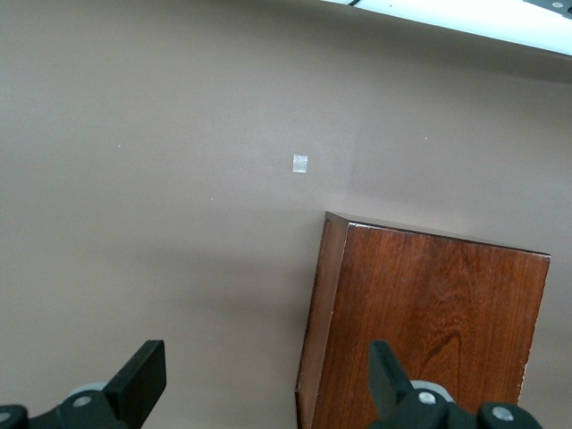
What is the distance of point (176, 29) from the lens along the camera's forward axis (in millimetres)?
587

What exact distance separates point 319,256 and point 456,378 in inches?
10.82

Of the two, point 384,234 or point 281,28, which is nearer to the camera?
point 384,234

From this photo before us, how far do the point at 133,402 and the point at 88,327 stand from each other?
59.9cm

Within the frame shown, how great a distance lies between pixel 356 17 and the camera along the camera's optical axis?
595 millimetres

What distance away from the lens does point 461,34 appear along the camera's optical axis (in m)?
0.603

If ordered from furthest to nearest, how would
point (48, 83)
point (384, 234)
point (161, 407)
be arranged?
point (161, 407) > point (48, 83) > point (384, 234)

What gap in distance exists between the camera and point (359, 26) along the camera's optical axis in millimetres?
596

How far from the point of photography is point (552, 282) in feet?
2.110

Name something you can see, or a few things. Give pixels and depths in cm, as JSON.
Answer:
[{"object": "box", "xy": [429, 323], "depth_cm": 42.4}]

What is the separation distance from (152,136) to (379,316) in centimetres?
47.1

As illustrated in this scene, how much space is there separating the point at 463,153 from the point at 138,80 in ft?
1.928

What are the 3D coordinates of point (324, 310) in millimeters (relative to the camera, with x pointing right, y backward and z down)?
(49, -472, 125)

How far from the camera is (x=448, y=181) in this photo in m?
0.625

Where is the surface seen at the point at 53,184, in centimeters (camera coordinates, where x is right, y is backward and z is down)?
(-41.2, -60.1, -5.9)

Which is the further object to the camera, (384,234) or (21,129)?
(21,129)

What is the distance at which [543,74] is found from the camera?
2.016 ft

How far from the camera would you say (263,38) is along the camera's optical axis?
593 millimetres
